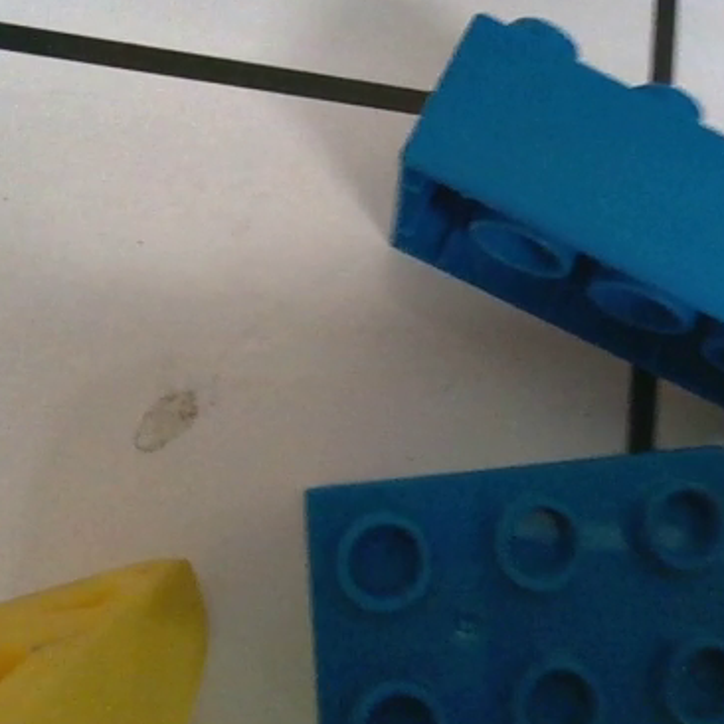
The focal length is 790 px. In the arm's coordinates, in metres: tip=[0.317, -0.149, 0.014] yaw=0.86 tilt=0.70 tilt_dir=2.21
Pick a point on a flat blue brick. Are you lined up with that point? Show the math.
Flat blue brick: at (535, 618)
Spot straight below the gripper: (492, 600)
Error right in the image ≈ 0.002 m
Error up in the image ≈ -0.001 m
Image right, in the arm's axes = (cos(yaw), sin(yaw)) = (cos(0.86), sin(0.86)) = (0.652, 0.758)
Image up, in the arm's axes = (-sin(yaw), cos(yaw)) = (-0.758, 0.652)
Move = error right × image right + error up × image up = 0.002 × (0.652, 0.758) + (-0.001) × (-0.758, 0.652) = (0.002, 0.001) m
New position = tip + move = (0.317, -0.149) + (0.002, 0.001) = (0.319, -0.148) m
Distance to move = √(0.002² + 0.001²) = 0.002 m
Lined up (within 0.02 m)? 0.002 < 0.02, so yes
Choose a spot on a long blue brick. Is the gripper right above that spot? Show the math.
Long blue brick: at (703, 281)
Spot straight below the gripper: (492, 600)
Error right in the image ≈ 0.017 m
Error up in the image ≈ 0.033 m
Image right, in the arm's axes = (cos(yaw), sin(yaw)) = (cos(0.86), sin(0.86)) = (0.652, 0.758)
Image up, in the arm's axes = (-sin(yaw), cos(yaw)) = (-0.758, 0.652)
Move = error right × image right + error up × image up = 0.017 × (0.652, 0.758) + 0.033 × (-0.758, 0.652) = (-0.014, 0.034) m
New position = tip + move = (0.317, -0.149) + (-0.014, 0.034) = (0.303, -0.115) m
Distance to move = √((-0.014)² + 0.034²) = 0.037 m
Lined up (within 0.02 m)? 0.037 ≥ 0.02, so no
